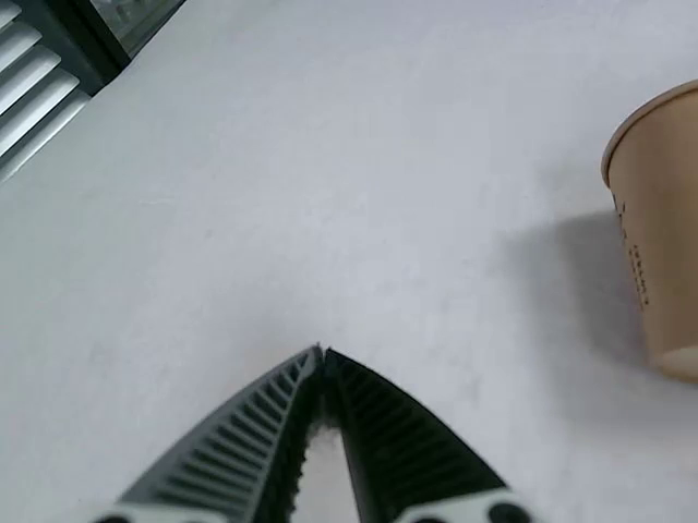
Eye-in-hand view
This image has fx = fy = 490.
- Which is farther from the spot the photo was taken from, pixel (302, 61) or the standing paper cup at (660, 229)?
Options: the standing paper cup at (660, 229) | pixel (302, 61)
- pixel (302, 61)
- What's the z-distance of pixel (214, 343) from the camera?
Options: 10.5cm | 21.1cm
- 21.1cm
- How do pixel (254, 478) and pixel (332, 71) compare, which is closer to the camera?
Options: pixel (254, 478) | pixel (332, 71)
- pixel (254, 478)
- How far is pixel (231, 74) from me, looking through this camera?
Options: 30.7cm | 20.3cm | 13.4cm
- 30.7cm
